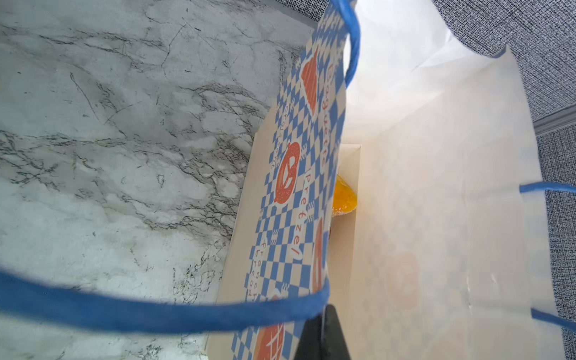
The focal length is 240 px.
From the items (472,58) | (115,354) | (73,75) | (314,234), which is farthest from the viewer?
(73,75)

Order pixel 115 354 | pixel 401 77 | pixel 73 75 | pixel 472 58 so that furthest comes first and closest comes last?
pixel 73 75 → pixel 115 354 → pixel 401 77 → pixel 472 58

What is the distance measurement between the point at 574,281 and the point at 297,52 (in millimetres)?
878

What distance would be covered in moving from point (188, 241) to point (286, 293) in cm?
24.8

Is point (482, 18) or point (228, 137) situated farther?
point (482, 18)

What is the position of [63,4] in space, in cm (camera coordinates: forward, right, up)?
(32.9, -27.1, 20.1)

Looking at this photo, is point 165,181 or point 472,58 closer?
point 472,58

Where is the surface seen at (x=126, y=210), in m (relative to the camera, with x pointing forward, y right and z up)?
(0.299, -0.184, -0.033)

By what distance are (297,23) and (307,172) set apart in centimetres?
44.4

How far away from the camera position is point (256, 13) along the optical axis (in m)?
0.427

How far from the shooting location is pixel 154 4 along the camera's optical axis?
36.8 centimetres

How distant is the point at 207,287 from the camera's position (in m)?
0.306

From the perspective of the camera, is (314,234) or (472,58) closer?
(314,234)

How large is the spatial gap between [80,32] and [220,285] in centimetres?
34.0

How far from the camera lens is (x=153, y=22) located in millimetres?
361

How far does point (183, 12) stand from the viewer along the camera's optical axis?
381 mm

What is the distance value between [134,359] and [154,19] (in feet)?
1.318

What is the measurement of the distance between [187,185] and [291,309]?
0.915 feet

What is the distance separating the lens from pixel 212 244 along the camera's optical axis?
1.048 feet

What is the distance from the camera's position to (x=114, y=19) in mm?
345

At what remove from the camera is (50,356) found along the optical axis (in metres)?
0.254

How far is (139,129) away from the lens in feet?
1.061

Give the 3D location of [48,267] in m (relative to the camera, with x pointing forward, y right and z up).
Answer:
(0.268, -0.237, -0.082)
